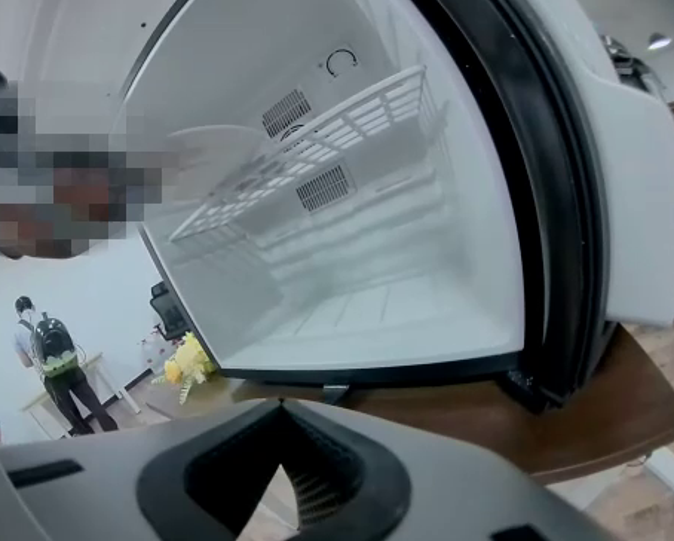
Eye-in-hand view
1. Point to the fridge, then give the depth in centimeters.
(334, 289), 43 centimeters
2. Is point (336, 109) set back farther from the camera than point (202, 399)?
nope
